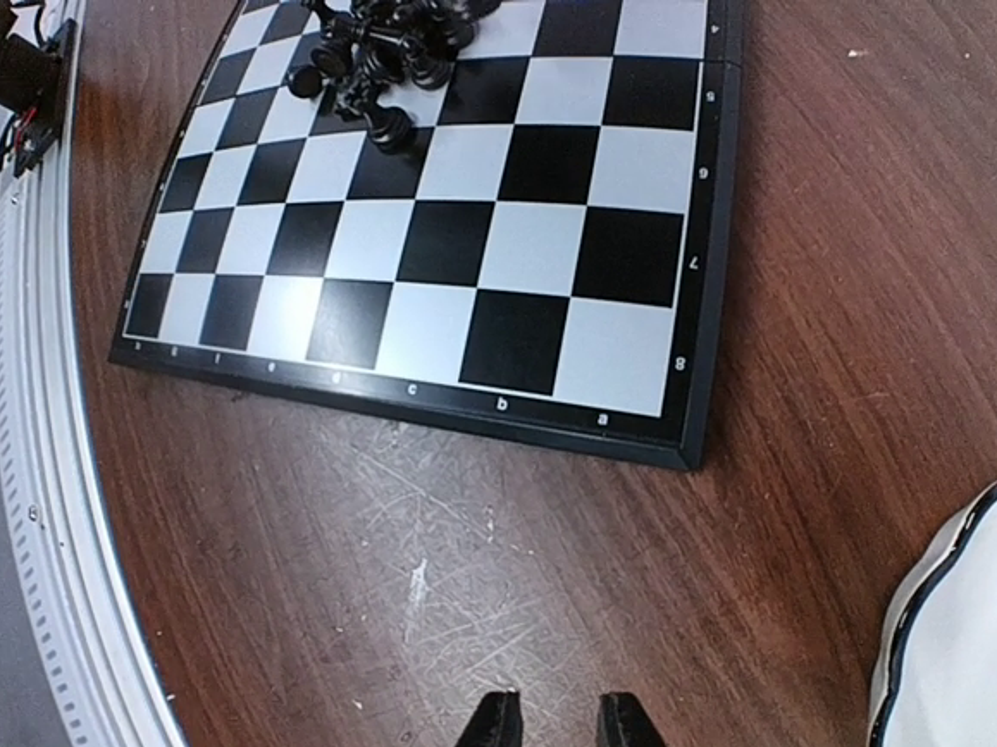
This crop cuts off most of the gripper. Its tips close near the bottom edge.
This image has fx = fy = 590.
The gap between the jaw tips and the white bowl at pixel 982,675 is about 147 mm.
Relative to the end effector, the board at pixel 508,276 falls on the left.
The vertical component of the board at pixel 508,276's offset from the gripper axis, in the wrist image, is 52 mm up.
The forward offset of the board at pixel 508,276 from the gripper's fingertips along the approach axis is 123 mm.
